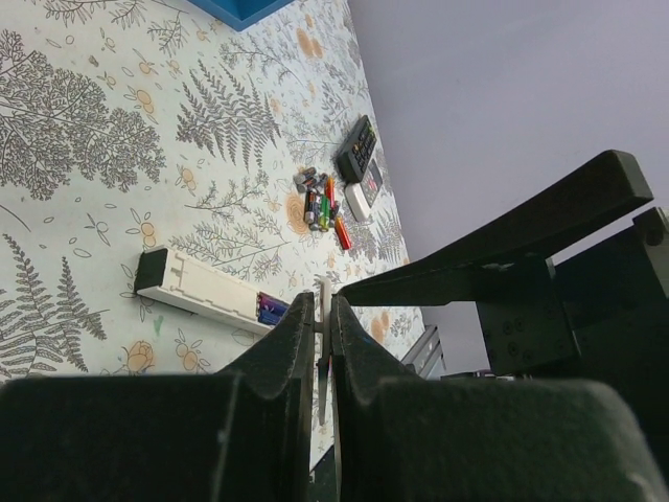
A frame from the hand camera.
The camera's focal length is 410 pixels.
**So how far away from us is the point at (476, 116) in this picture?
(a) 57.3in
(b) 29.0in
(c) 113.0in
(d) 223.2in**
(b) 29.0in

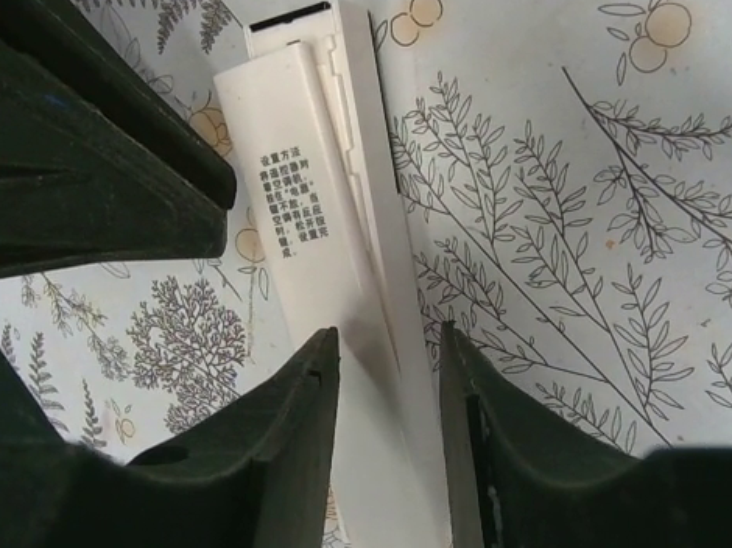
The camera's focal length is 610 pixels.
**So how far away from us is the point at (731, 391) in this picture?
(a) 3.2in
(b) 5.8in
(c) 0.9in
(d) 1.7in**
(b) 5.8in

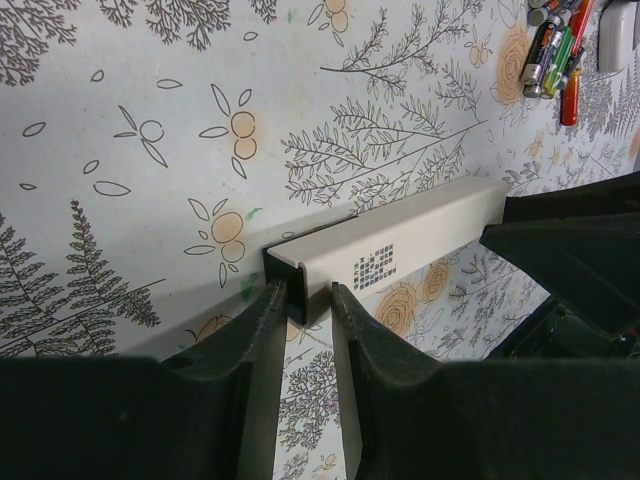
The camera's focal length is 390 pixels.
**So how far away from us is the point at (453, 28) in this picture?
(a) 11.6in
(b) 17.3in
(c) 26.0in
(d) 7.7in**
(d) 7.7in

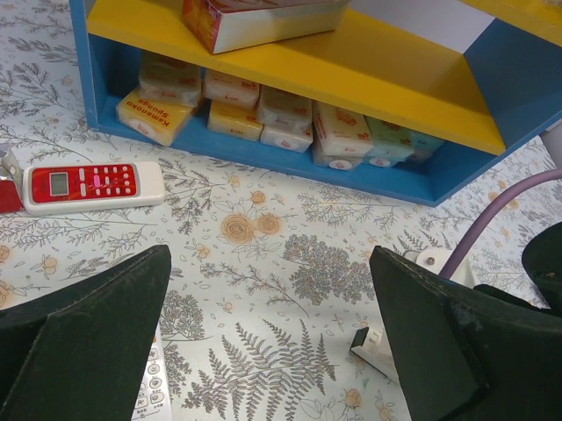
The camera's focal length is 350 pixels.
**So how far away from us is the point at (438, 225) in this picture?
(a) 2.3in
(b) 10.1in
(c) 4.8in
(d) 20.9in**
(d) 20.9in

